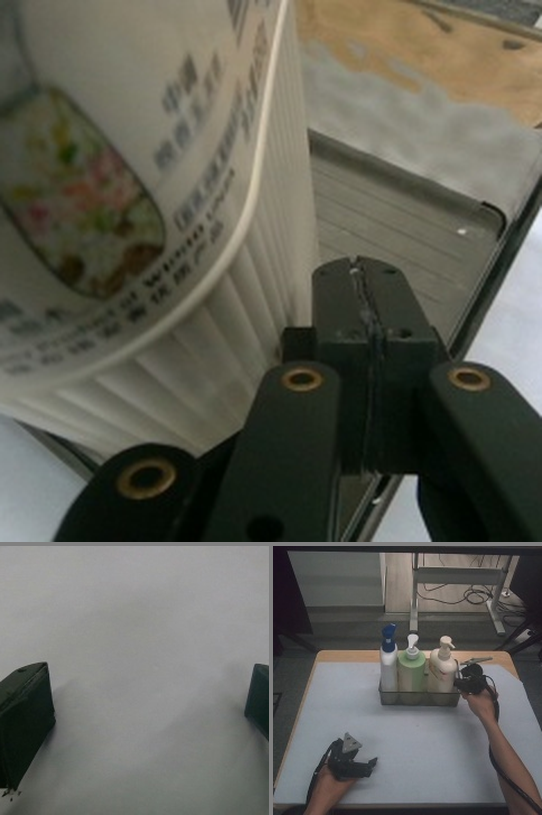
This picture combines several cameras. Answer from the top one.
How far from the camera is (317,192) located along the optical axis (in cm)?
20.6

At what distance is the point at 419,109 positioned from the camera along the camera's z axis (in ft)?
0.580

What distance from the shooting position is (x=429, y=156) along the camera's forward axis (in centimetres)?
19.2

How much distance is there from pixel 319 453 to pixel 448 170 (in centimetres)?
16.1

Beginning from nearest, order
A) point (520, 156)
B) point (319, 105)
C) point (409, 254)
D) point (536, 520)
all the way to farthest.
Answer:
1. point (536, 520)
2. point (520, 156)
3. point (409, 254)
4. point (319, 105)

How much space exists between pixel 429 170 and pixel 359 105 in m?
0.039

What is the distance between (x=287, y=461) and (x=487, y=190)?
0.163m

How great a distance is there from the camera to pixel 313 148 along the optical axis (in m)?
0.218

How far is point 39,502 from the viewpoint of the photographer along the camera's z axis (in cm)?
16.1

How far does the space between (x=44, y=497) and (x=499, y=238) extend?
0.597 ft

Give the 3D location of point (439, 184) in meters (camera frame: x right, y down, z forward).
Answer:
(0.070, -0.036, 0.199)

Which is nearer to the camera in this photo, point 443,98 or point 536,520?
point 536,520

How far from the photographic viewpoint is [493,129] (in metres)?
0.164

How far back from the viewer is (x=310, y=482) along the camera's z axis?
5.3 centimetres

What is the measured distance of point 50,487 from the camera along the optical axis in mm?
163

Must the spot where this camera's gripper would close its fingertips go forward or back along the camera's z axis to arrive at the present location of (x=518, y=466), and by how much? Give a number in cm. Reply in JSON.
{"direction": "back", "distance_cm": 5.8}

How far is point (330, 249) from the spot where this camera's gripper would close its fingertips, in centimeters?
8.3

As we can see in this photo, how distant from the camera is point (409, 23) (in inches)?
5.96

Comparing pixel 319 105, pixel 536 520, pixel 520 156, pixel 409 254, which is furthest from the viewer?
pixel 319 105

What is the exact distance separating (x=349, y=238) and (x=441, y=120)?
2.19 inches

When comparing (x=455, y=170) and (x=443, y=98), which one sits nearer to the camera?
(x=443, y=98)

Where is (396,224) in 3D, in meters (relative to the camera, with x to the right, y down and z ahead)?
(0.050, -0.019, 0.193)

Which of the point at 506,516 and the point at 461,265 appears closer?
the point at 506,516

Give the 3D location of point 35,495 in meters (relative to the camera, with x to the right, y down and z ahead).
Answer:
(-0.075, 0.072, 0.162)

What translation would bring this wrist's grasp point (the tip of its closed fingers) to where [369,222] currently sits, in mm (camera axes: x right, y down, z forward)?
(22, -26, 84)

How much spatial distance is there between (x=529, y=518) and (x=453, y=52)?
14.4 cm

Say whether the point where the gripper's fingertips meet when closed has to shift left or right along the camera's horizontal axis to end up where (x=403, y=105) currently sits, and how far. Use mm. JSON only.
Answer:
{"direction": "right", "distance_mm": 32}
